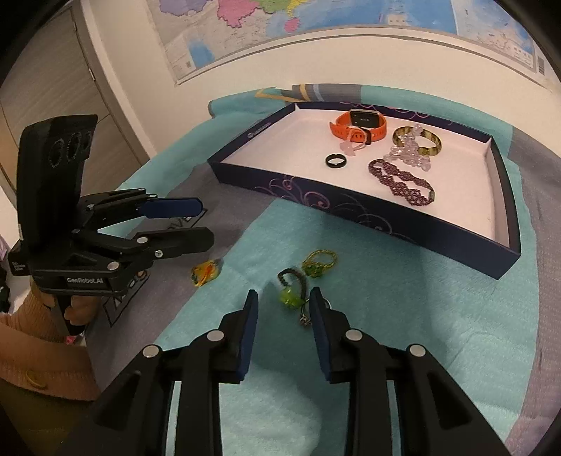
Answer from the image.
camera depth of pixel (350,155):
0.21m
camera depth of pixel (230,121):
0.42m
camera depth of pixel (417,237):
0.12m
